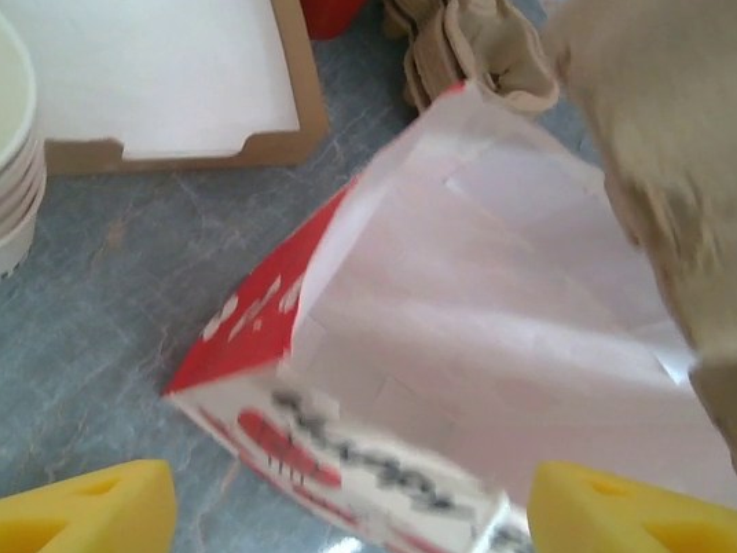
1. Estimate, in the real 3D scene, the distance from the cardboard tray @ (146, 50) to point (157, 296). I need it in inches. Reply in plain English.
It comes to 7.0in.
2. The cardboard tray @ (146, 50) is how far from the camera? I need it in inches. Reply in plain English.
Depth: 14.9in.
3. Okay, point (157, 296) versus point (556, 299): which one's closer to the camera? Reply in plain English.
The nearer one is point (556, 299).
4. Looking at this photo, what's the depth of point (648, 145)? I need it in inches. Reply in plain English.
It's roughly 3.4in from the lens.
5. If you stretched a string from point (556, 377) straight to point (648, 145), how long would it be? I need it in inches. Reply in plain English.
Roughly 9.8in in a straight line.
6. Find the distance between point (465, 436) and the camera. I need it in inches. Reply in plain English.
I'd say 16.7in.
